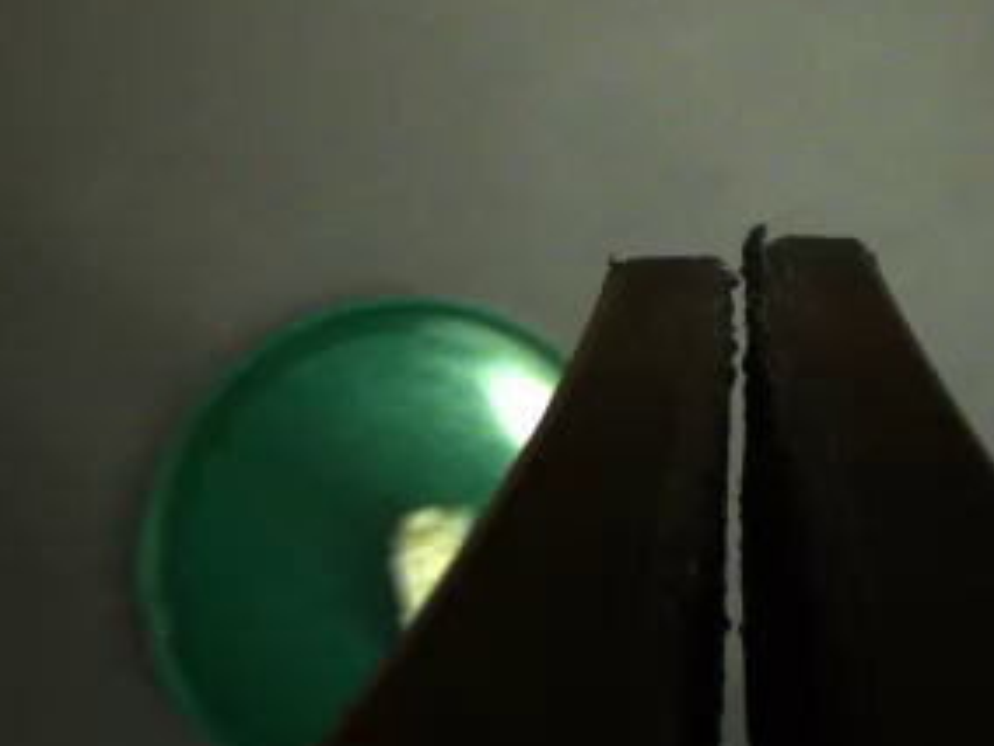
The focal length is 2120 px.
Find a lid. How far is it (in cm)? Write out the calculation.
Location: (316, 509)
Edges: (176, 700), (446, 303)
Apparent size = √((446 - 176)² + (700 - 303)²) = 480 px
Actual size ≈ 6.5 cm
Depth = focal length · actual size / apparent size = 2120 · 6.5 / 480 = 28.7 cm
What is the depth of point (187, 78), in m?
0.310
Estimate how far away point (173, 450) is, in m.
0.300
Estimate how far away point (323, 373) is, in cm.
30.8
